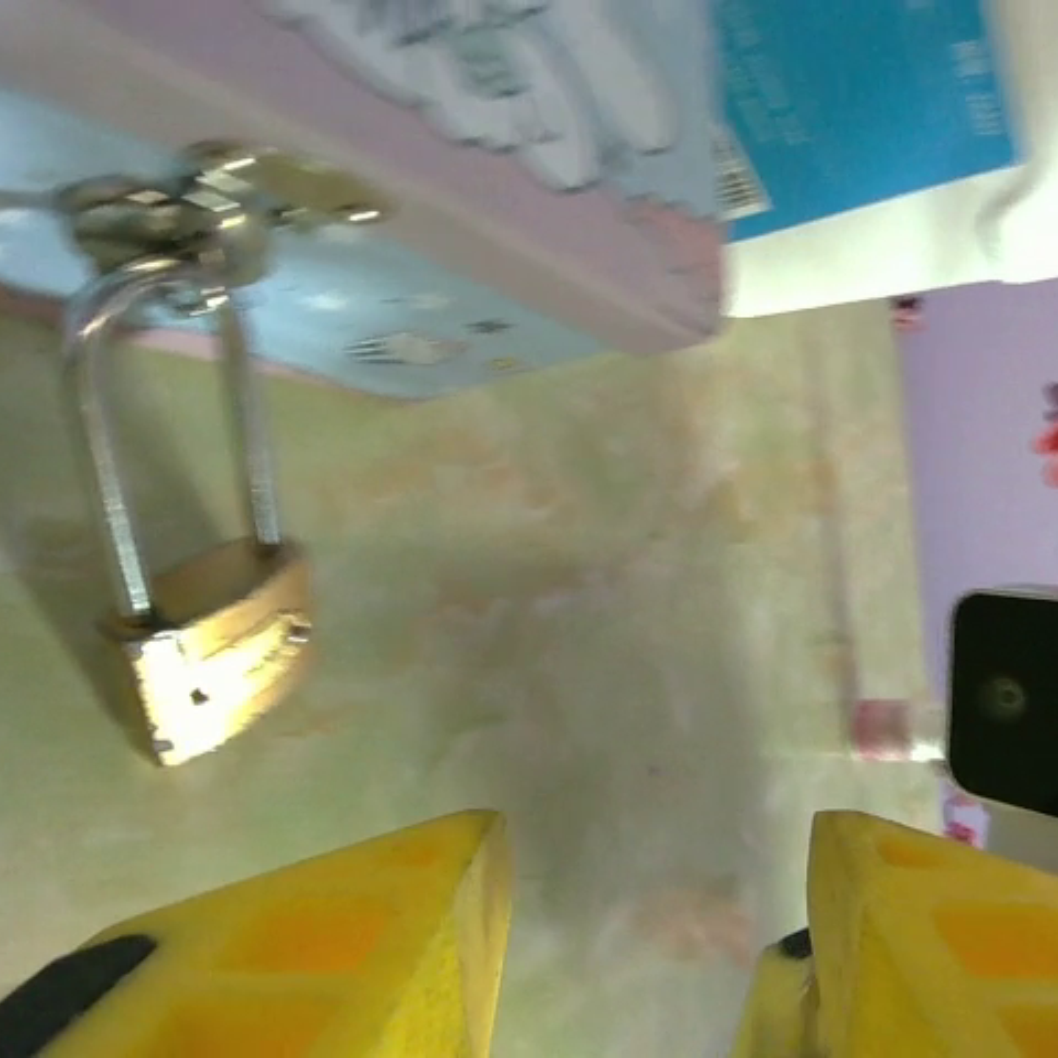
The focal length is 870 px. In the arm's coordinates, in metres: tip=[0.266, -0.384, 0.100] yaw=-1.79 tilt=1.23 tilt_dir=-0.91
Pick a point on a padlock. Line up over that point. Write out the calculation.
Padlock: at (212, 662)
Going straight down, the gripper lands at: (181, 789)
Offset right in the picture ≈ -0.011 m, ignoring height (the point only appears right of the landing spot because of the viewpoint)
Offset up in the picture ≈ 0.018 m
Picture right, in the arm's axes = (cos(yaw), sin(yaw)) = (cos(-1.79), sin(-1.79)) = (-0.217, -0.976)
Picture up, in the arm's axes = (-sin(yaw), cos(yaw)) = (0.976, -0.217)
Move = offset right × picture right + offset up × picture up = -0.011 × (-0.217, -0.976) + 0.018 × (0.976, -0.217) = (0.020, 0.007) m
Target = tip + move = (0.266, -0.384) + (0.020, 0.007) = (0.286, -0.377) m
Distance to move = √(0.020² + 0.007²) = 0.021 m
Lined up to begin with (within 0.02 m)? 0.021 ≥ 0.02, so no
